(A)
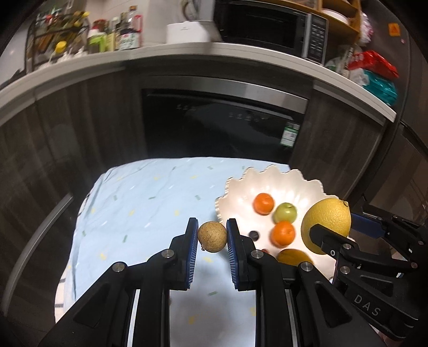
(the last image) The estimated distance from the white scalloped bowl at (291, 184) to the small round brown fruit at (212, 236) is 0.317 metres.
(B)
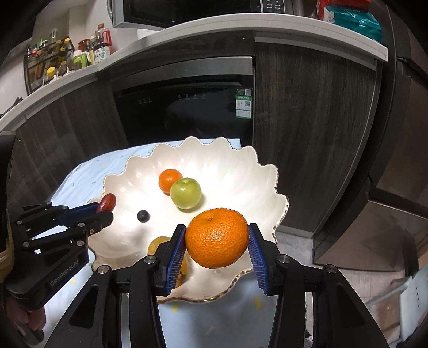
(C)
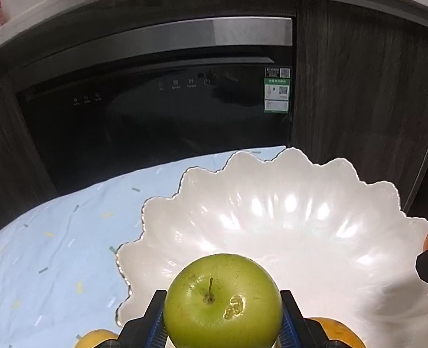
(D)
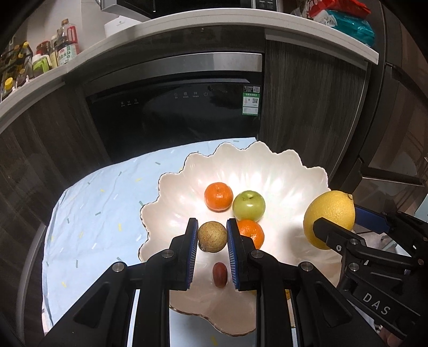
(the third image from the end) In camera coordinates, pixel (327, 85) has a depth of 0.267 metres.
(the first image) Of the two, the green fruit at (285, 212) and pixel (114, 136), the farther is pixel (114, 136).
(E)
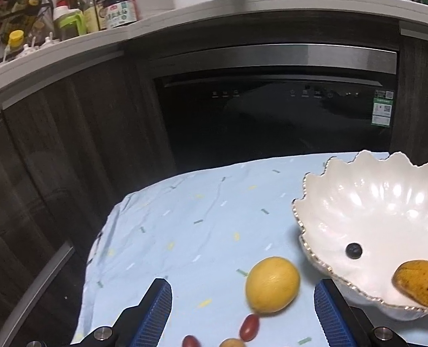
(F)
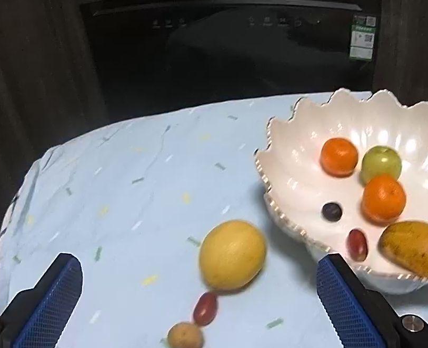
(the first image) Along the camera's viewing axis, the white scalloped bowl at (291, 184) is 0.359 metres out.
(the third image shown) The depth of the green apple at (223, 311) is 0.080 metres.
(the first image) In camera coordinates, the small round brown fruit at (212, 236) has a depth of 0.105 metres.
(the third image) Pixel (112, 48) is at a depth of 0.419 metres.
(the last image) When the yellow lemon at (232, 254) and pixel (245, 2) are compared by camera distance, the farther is pixel (245, 2).
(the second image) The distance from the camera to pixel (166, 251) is 0.083 metres.
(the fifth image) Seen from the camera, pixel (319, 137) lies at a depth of 0.570 metres.
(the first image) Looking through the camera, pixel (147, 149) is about 0.703 metres away.
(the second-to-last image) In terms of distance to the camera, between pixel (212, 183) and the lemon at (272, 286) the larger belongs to pixel (212, 183).
